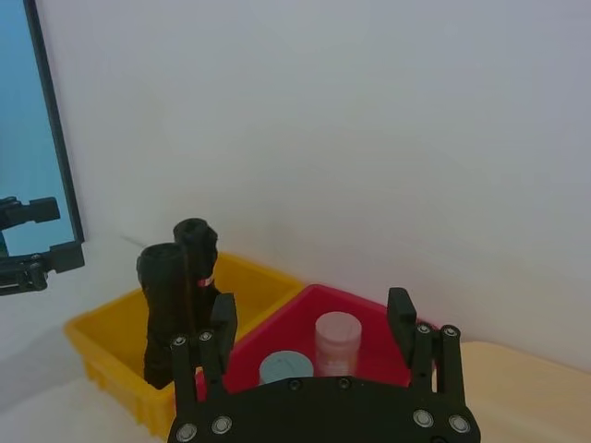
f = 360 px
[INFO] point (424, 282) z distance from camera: 42.1 cm.
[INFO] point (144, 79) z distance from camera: 59.4 cm.
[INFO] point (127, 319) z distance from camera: 46.7 cm.
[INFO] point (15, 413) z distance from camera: 38.2 cm.
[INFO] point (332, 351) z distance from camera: 37.7 cm.
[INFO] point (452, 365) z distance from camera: 13.3 cm.
